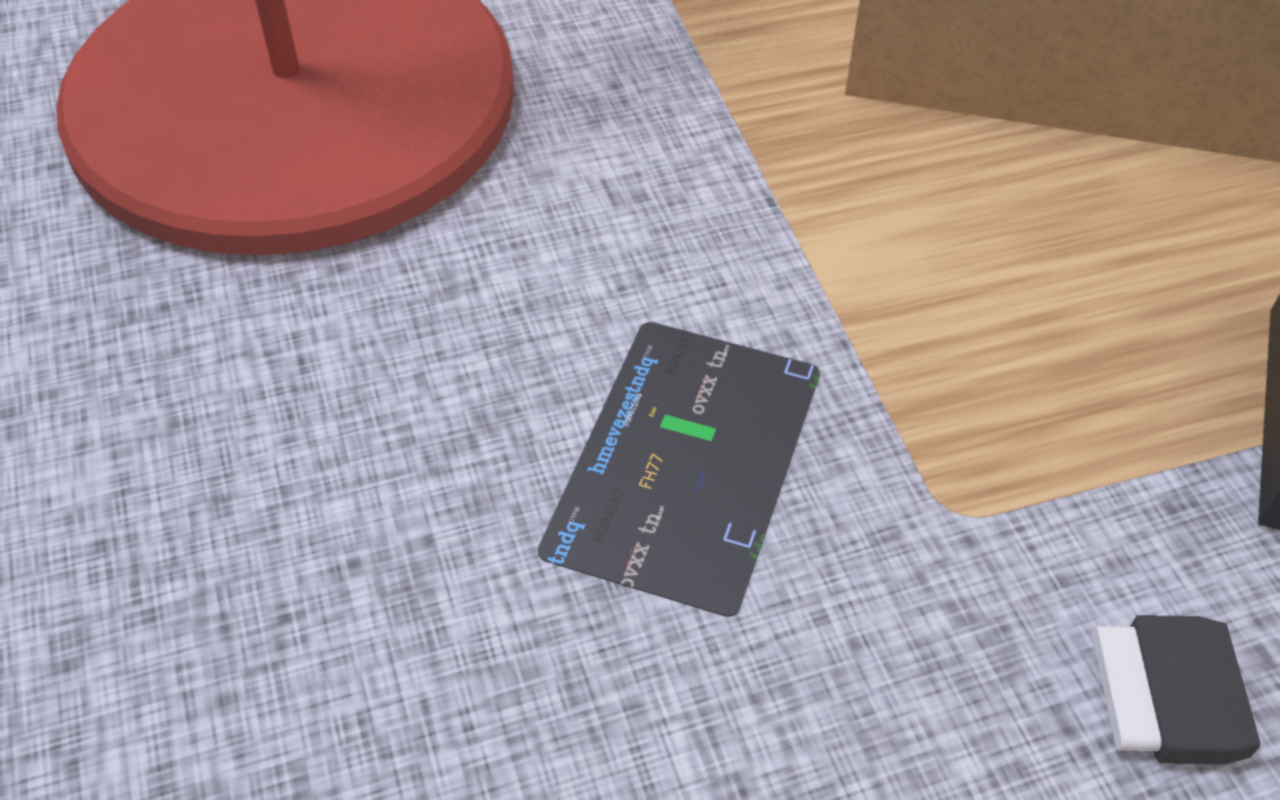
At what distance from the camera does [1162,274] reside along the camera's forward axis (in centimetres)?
41.3

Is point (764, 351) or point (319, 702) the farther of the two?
point (764, 351)

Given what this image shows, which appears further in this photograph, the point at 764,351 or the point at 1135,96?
the point at 1135,96

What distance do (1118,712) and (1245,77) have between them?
0.217m

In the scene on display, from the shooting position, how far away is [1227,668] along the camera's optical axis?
0.322 m

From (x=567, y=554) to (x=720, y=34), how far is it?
222 mm

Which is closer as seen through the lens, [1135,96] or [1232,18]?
[1232,18]

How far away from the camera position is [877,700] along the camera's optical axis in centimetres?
32.6

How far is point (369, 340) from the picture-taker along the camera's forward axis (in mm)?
395

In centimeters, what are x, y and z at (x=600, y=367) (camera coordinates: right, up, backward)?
(-1.1, 0.9, -38.9)

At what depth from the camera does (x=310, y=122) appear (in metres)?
0.433

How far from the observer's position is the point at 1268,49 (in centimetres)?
41.5

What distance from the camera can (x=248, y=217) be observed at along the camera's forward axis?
40.6 centimetres

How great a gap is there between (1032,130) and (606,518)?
208 mm

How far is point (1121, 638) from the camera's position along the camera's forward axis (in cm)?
32.9

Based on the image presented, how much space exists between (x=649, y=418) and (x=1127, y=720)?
143 millimetres

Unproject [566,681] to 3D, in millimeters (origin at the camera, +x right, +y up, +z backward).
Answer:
(-18, -68, -328)

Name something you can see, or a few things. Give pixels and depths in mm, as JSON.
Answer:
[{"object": "plug", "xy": [1176, 690], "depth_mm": 318}]
